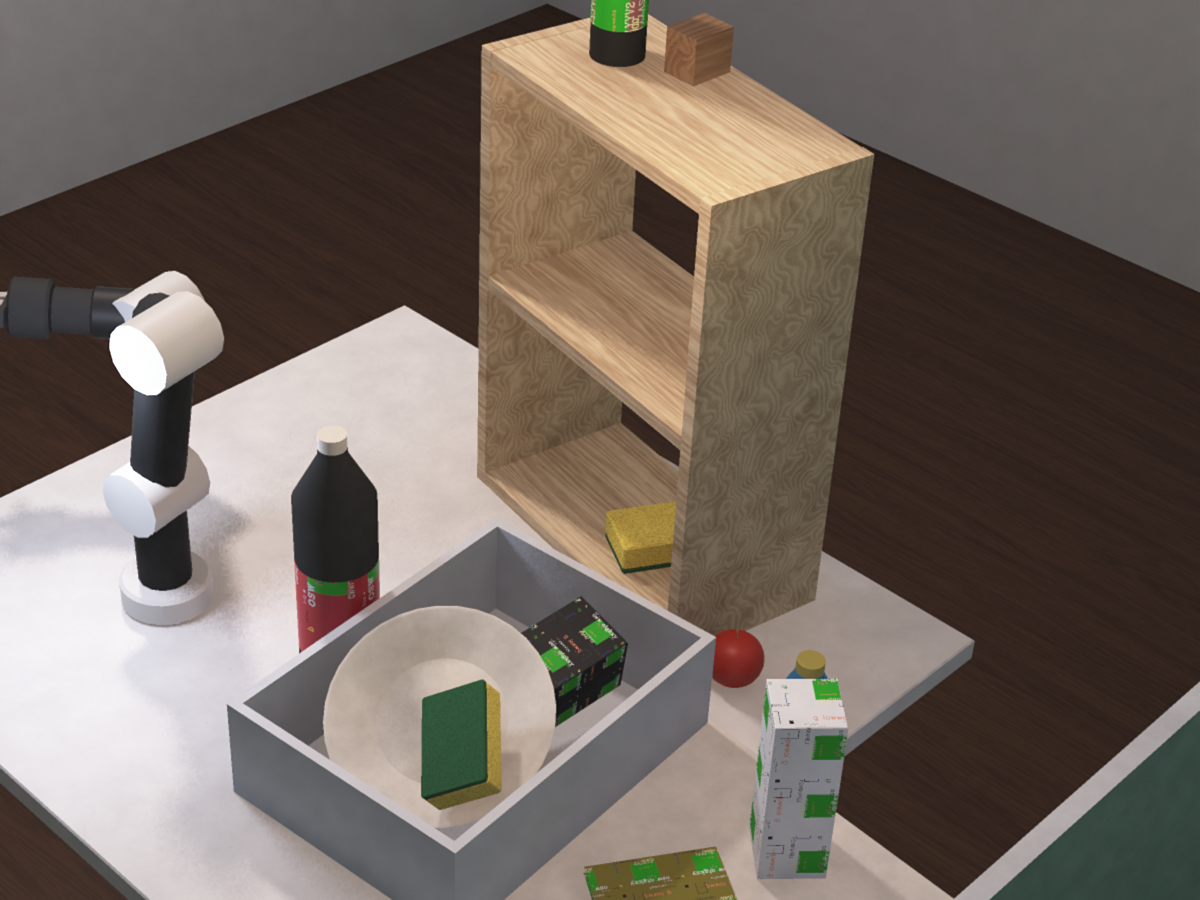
The distance from the camera to the sponge near (461, 745) is 2.03 m.
The real-world distance between pixel (445, 423) and the plate near (423, 668) is approximately 0.61 m.
The 3D distance between the block near (698, 49) and the sponge near (461, 745) comes to 0.75 m.
Measured point to point, pixel (1020, 87) and the box near (797, 778) are 2.82 m apart.
The distance between the lens and pixel (1093, 511) is 3.77 m.
